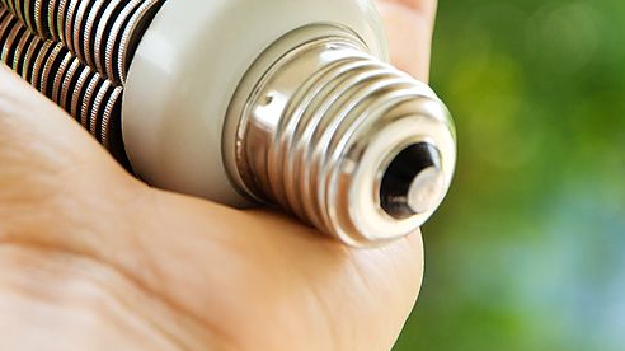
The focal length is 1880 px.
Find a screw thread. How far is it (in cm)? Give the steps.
Position in the image: (344, 143)
Edge pixels: (250, 94), (443, 191)
Size in pixels = √((443 − 250)² + (191 − 94)²) = 216 px
True size ≈ 2.3 cm
Depth = focal length × true size ÷ size in pixels = 1880 × 2.3 ÷ 216 = 20.0 cm
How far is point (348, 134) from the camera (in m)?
0.20
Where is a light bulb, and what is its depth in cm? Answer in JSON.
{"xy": [196, 34], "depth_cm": 20.9}
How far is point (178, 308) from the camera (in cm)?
20.4
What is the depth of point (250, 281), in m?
0.21
